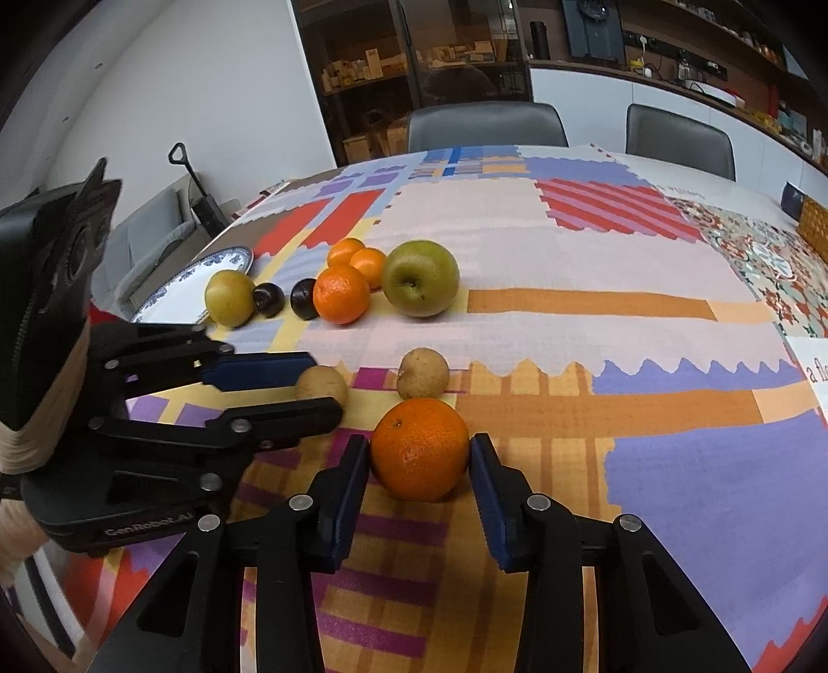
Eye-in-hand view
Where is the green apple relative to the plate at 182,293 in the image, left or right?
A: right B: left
A: right

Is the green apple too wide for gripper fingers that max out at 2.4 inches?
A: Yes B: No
B: No

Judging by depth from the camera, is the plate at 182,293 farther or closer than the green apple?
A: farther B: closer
A: farther

